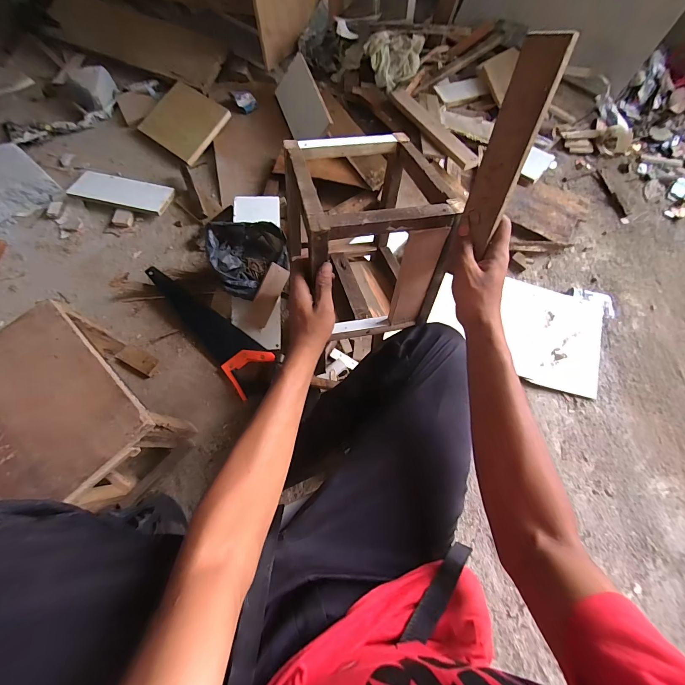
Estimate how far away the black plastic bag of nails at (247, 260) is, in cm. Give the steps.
Edge pixels: (207, 257), (288, 257)
Physical size ≈ 19.3 cm
Size in the image = 288 - 207 = 81 px
Focal length ≈ 320 px
Distance from the camera = focal length · physical size / size in the image = 320 · 19.3 / 81 = 76.2 cm
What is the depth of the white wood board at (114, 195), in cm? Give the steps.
Edge pixels: (73, 182), (171, 202)
Physical size ≈ 28.0 cm
Size in the image = √((171 - 73)² + (202 - 182)²) = 100 px
Distance from the camera = focal length · physical size / size in the image = 320 · 28.0 / 100 = 89.6 cm
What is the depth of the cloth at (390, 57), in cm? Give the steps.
Edge pixels: (389, 30), (389, 92)
Physical size ≈ 19.1 cm
Size in the image = 92 - 30 = 62 px
Distance from the camera = focal length · physical size / size in the image = 320 · 19.1 / 62 = 98.6 cm
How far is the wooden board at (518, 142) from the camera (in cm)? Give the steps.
Edge pixels: (570, 30), (475, 256)
Physical size ≈ 26.7 cm
Size in the image = √((570 - 475)² + (256 - 30)²) = 245 px
Distance from the camera = focal length · physical size / size in the image = 320 · 26.7 / 245 = 34.9 cm
